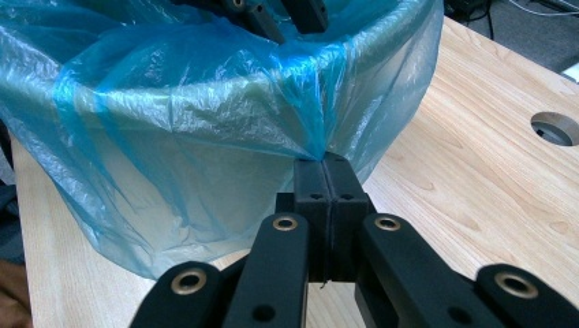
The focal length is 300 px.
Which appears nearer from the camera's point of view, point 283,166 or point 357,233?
point 357,233

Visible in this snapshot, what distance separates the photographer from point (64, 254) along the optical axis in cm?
26.5

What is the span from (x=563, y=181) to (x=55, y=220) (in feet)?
1.609

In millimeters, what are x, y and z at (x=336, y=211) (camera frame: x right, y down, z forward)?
(13, 13, 79)

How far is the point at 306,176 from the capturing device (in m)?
0.093

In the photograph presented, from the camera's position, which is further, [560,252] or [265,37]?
[560,252]

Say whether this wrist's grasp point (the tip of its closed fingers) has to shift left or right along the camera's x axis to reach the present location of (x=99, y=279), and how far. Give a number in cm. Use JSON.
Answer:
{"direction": "left", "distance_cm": 17.1}

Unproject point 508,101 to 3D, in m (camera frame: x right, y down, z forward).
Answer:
(0.256, -0.072, 0.343)

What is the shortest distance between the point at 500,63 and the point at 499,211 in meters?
0.225

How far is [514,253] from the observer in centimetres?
24.6

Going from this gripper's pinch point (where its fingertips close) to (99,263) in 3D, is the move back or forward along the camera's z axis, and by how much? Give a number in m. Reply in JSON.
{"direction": "forward", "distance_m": 0.147}

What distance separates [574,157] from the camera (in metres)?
0.296

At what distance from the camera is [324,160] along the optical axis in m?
0.111

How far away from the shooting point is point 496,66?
1.247ft

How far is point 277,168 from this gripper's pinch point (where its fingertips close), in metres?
0.017

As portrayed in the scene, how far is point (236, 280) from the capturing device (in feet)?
0.213

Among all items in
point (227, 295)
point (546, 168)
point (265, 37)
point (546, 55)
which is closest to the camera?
point (227, 295)

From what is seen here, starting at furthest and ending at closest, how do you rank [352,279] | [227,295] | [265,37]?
[265,37] → [352,279] → [227,295]

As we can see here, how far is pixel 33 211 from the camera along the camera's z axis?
0.959 ft

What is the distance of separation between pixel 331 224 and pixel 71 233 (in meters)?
0.295

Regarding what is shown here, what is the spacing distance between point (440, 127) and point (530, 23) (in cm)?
165.2

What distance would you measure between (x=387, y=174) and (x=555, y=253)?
0.484 feet

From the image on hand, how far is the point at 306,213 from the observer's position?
0.079 metres

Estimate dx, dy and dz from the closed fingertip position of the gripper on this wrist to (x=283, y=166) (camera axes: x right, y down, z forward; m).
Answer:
(-0.011, -0.006, 0.009)

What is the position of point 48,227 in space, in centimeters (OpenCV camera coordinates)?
(-23.0, 6.1, 28.1)

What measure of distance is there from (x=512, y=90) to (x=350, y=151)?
1.032 feet

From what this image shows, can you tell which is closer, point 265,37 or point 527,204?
point 265,37
